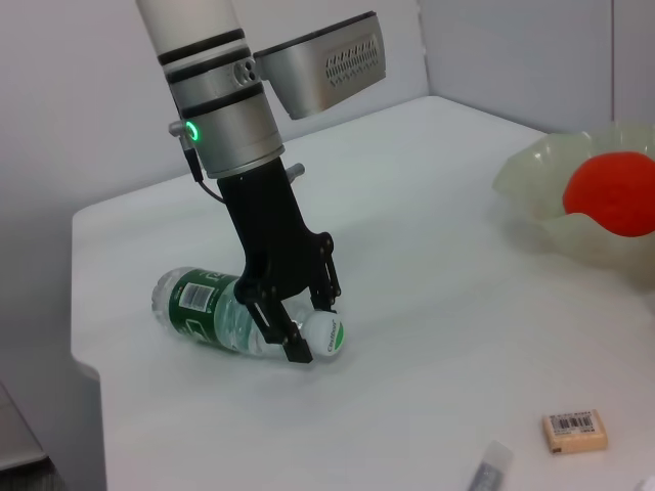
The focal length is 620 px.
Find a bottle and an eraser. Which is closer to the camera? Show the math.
Bottle: at (209, 307), depth ≈ 49.6 cm
Eraser: at (575, 430), depth ≈ 36.4 cm
Compare the depths: 36.4 < 49.6
Answer: eraser
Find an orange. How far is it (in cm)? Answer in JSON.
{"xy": [613, 194], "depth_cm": 52.5}
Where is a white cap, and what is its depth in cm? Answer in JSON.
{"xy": [325, 337], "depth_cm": 45.2}
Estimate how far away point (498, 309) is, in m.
0.497
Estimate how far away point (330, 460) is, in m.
0.397
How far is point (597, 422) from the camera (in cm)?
36.5
